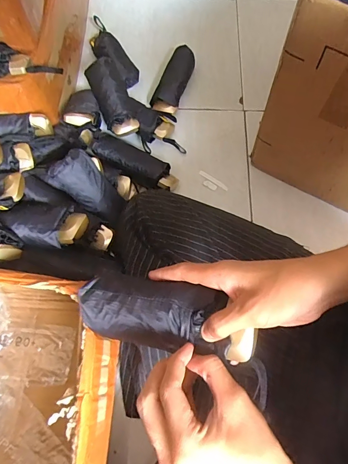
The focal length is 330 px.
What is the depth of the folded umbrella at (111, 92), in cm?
65.2
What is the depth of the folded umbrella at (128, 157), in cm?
63.0
